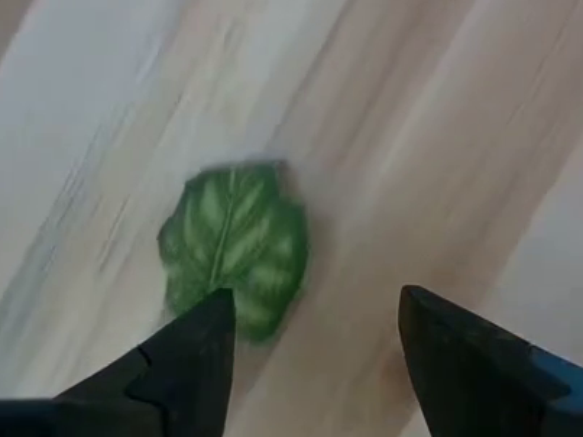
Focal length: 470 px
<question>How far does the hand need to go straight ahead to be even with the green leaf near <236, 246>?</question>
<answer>2.3 cm.</answer>
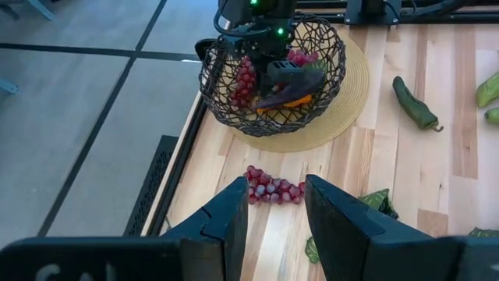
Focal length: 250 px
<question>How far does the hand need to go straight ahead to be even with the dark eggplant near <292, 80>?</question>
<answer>33.6 cm.</answer>
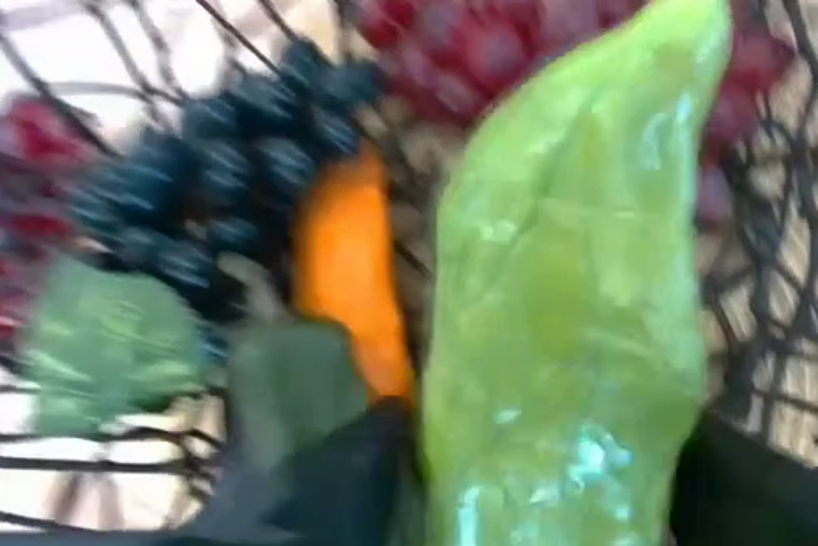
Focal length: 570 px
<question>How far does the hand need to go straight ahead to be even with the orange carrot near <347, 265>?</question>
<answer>7.5 cm.</answer>
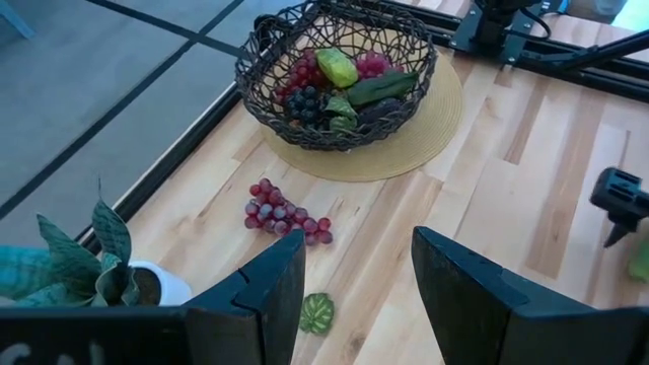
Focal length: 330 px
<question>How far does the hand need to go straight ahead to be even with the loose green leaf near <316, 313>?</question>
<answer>23.5 cm.</answer>
